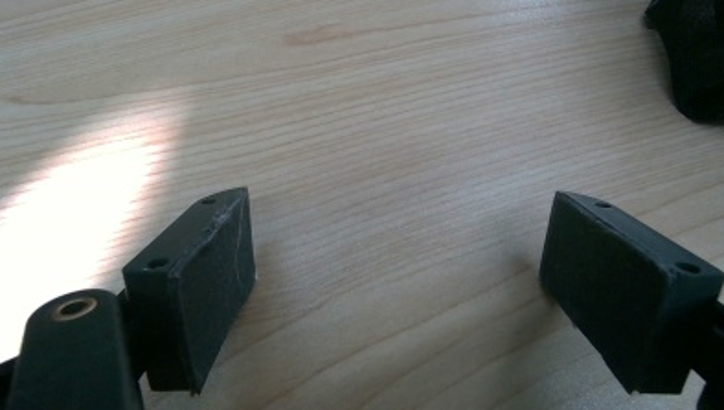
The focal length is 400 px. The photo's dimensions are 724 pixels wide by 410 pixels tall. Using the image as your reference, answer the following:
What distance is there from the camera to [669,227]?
0.358ft

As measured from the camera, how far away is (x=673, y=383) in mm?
62

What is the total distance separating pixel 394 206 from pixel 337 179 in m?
0.018

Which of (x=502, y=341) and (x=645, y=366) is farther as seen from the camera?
(x=502, y=341)

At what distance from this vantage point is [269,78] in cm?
13.4

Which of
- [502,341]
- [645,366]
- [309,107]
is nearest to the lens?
[645,366]

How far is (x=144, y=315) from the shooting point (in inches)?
2.39

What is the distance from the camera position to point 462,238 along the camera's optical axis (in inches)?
4.25

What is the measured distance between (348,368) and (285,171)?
5.7 cm

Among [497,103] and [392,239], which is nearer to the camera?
[392,239]

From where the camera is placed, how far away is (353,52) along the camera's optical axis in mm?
139

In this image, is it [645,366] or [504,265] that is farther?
[504,265]

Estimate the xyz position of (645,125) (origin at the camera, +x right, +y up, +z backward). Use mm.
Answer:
(90, 25, -125)

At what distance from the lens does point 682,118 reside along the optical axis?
0.127 m

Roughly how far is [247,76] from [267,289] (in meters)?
0.074

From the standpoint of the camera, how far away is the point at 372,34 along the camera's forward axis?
0.470ft

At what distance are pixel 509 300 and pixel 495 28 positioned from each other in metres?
0.100

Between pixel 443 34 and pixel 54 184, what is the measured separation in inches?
5.30

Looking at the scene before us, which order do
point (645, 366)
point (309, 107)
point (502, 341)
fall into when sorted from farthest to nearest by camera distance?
point (309, 107) > point (502, 341) > point (645, 366)

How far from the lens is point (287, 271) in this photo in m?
0.104

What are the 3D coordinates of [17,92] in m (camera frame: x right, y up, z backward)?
(-0.114, 0.037, -0.131)

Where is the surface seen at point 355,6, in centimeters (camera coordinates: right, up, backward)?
(-0.2, 7.5, -15.0)

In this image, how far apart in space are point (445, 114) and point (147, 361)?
0.103 m
